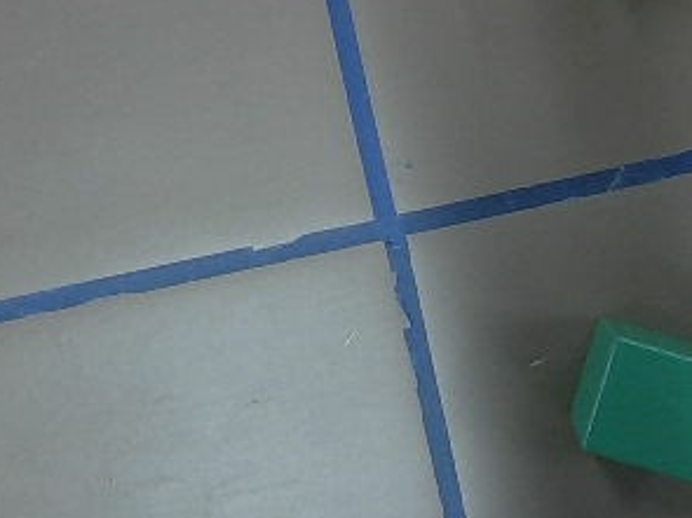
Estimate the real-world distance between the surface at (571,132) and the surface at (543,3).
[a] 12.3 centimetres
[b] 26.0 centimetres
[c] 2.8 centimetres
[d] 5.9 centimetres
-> [d]
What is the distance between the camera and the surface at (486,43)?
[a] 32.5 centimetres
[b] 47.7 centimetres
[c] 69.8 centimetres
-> [b]
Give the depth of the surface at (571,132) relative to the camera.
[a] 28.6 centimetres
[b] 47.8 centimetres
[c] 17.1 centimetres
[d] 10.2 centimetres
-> [b]
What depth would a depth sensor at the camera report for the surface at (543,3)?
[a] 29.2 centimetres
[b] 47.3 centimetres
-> [b]
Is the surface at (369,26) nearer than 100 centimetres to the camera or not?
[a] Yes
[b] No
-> [a]
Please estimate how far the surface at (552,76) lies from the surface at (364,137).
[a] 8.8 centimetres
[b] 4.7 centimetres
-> [a]
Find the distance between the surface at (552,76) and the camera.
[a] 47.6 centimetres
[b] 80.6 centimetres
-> [a]
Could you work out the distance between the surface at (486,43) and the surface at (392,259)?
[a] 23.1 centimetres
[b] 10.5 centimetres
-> [b]
